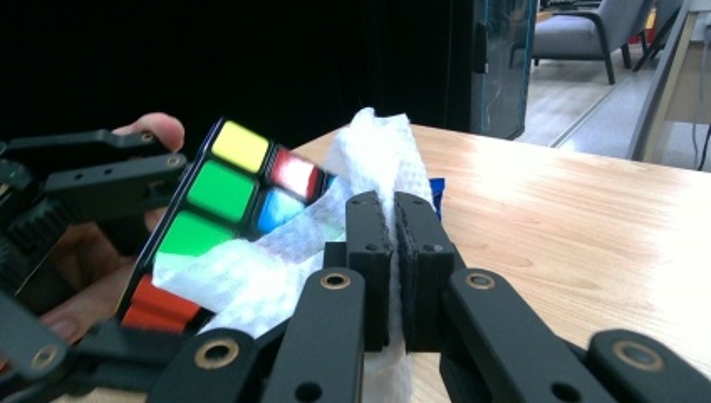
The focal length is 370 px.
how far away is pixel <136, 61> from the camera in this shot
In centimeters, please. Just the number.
94.2
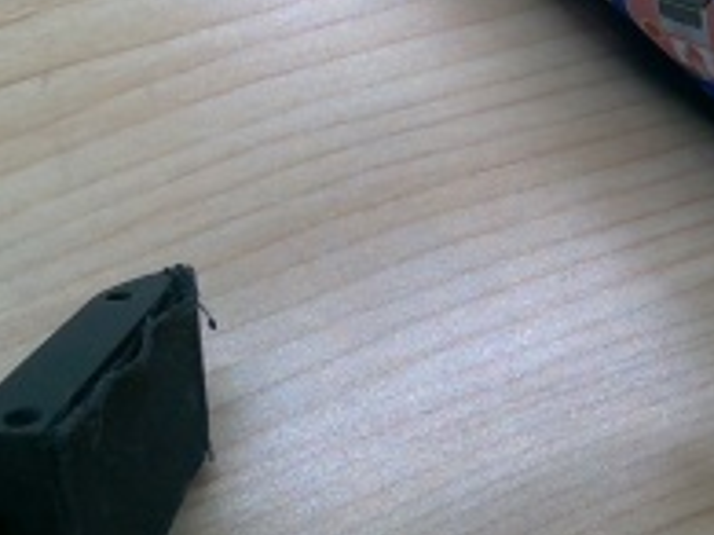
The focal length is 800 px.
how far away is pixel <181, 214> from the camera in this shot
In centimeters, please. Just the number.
12.5
